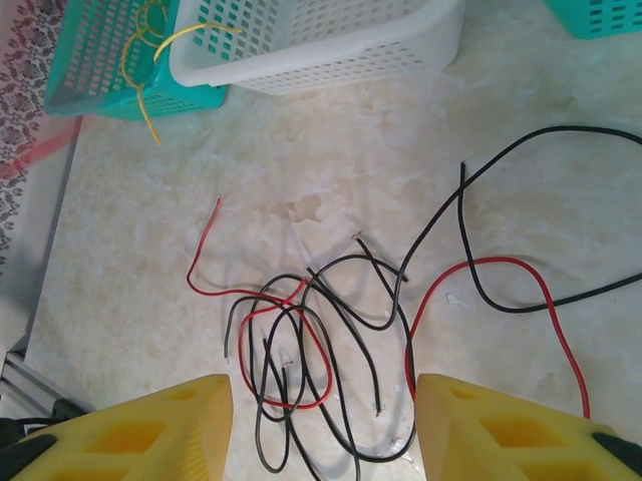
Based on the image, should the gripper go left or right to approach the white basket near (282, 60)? left
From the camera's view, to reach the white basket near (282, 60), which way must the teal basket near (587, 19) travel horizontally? left
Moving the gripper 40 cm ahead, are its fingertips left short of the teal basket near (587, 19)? Nope
